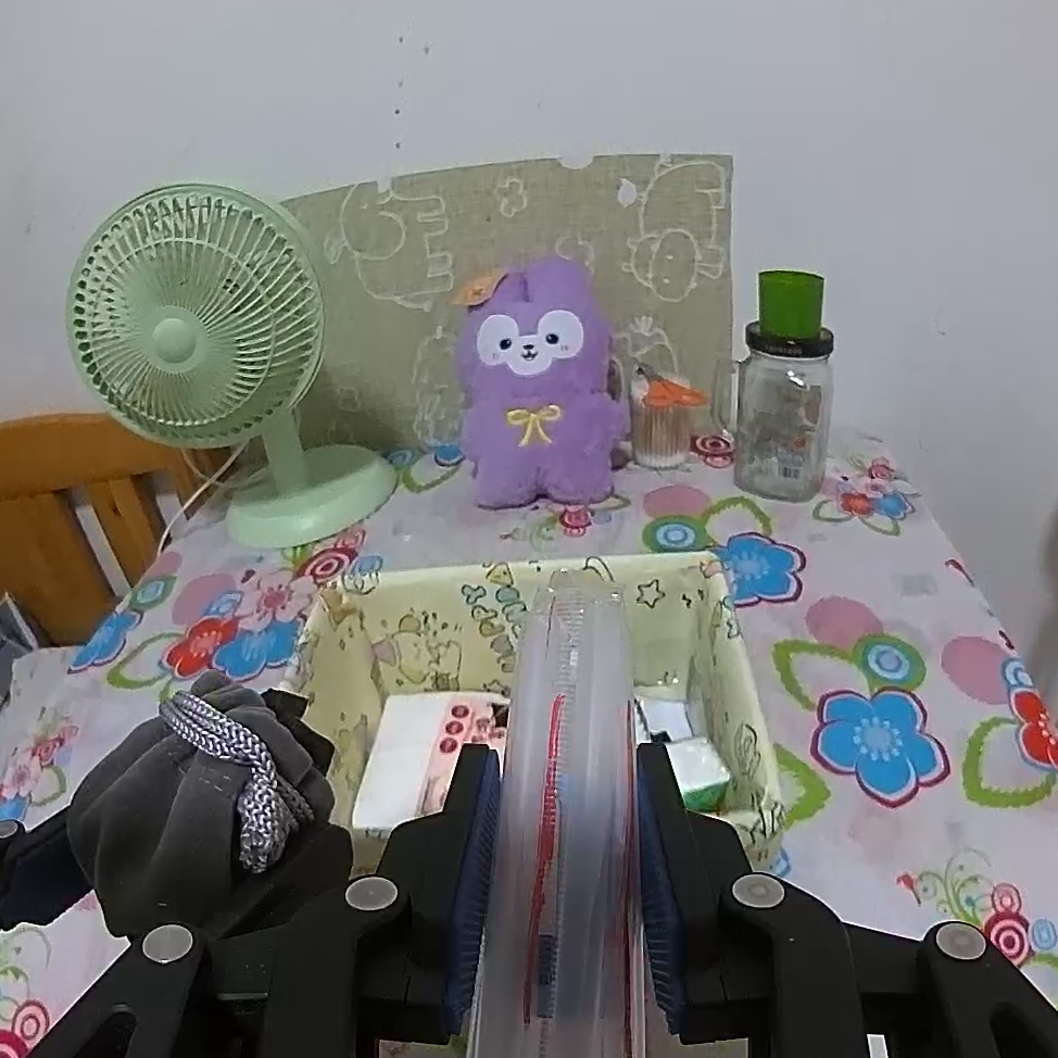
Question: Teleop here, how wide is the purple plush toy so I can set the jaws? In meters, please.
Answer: around 0.121 m

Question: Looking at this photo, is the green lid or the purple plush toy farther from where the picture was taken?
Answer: the purple plush toy

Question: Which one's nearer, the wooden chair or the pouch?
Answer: the pouch

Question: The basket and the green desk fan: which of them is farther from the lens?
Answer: the green desk fan

